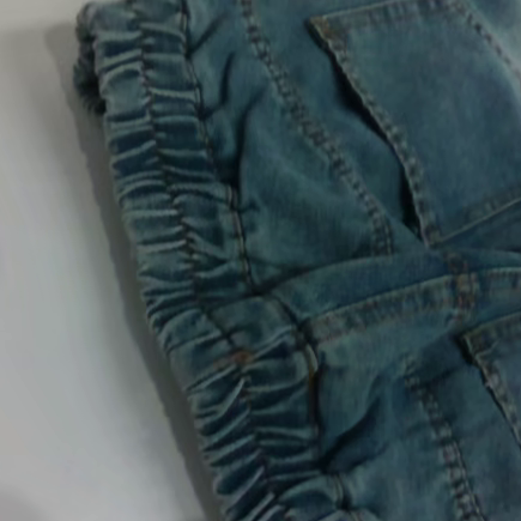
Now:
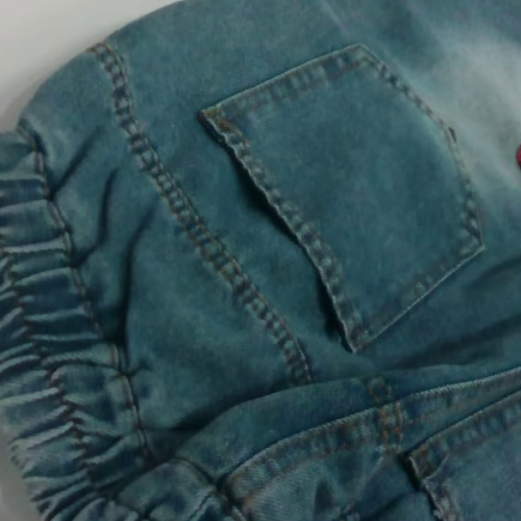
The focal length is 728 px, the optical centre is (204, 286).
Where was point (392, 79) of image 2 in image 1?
[477, 27]
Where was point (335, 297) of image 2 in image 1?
[416, 193]
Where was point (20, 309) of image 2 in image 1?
[155, 142]
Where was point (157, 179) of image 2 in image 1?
[268, 66]
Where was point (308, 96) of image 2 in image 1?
[402, 26]
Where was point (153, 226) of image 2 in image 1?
[264, 103]
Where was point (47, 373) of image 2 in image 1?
[170, 197]
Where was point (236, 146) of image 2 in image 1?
[338, 52]
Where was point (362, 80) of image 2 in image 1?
[450, 23]
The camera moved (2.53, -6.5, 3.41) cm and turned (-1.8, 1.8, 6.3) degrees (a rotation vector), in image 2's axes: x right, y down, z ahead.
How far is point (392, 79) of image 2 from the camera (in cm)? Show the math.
Match in image 1: (477, 27)
Lens distortion: small
With the camera's turn undone = (477, 27) rotated by (1.8, -1.8, -6.3) degrees = (423, -23)
Parallax in y = -23 − 79 = -102 px
Pixels from centre = -23 − 286 = -309 px
Depth = (focal length × move down − pixels from centre × move ahead) ÷ parallax = (728 × (-6.5) − (-309) × 3.41) ÷ (-102) = (-4732 − (-1053.69)) ÷ (-102) = -3678.31 ÷ (-102) = 36.1 cm
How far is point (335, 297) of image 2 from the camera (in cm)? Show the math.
Match in image 1: (416, 193)
Lens distortion: small
With the camera's turn undone = (416, 193) rotated by (1.8, -1.8, -6.3) degrees = (380, 149)
Parallax in y = 149 − 297 = -148 px
Pixels from centre = 149 − 286 = -137 px
Depth = (focal length × move down − pixels from centre × move ahead) ÷ parallax = (728 × (-6.5) − (-137) × 3.41) ÷ (-148) = (-4732 − (-467.17)) ÷ (-148) = -4264.83 ÷ (-148) = 28.8 cm
